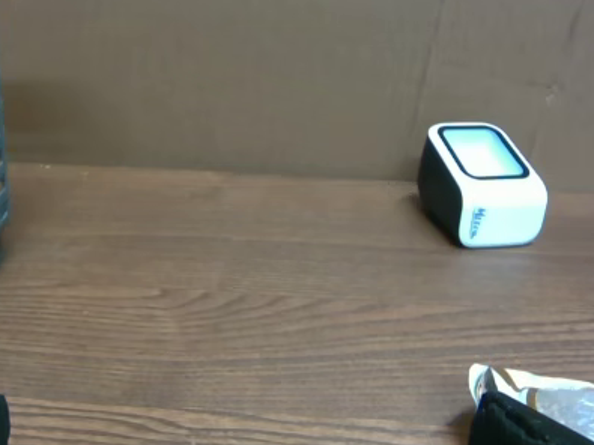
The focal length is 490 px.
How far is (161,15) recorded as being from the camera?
0.543 metres

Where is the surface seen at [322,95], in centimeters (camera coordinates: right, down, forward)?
(2.8, -15.0, 59.1)

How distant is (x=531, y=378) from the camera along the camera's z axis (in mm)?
309

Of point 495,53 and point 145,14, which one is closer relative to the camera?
point 145,14

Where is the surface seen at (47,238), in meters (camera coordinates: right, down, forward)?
(-0.240, 0.015, 0.443)

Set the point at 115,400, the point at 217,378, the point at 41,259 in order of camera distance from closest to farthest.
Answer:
the point at 115,400, the point at 217,378, the point at 41,259

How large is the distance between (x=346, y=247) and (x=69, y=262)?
0.845ft

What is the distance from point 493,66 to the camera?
583 mm

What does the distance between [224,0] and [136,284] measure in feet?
1.097

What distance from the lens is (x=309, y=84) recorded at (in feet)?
1.919

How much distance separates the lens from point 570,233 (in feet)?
1.783

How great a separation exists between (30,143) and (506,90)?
1.931 ft

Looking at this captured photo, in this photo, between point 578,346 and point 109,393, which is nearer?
point 109,393

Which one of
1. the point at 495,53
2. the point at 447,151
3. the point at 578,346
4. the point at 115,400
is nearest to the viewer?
the point at 115,400

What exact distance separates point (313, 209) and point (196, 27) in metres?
0.246

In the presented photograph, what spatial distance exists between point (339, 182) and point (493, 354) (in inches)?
11.93

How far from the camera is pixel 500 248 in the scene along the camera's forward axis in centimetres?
50.4

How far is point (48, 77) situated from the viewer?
56.9cm

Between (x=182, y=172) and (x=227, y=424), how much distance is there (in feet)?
1.272

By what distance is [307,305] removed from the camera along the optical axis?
0.393m

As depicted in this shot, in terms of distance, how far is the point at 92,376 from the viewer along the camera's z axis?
301 millimetres

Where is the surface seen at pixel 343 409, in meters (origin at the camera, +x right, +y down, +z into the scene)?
(0.028, 0.116, 0.304)

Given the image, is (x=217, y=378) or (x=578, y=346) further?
(x=578, y=346)
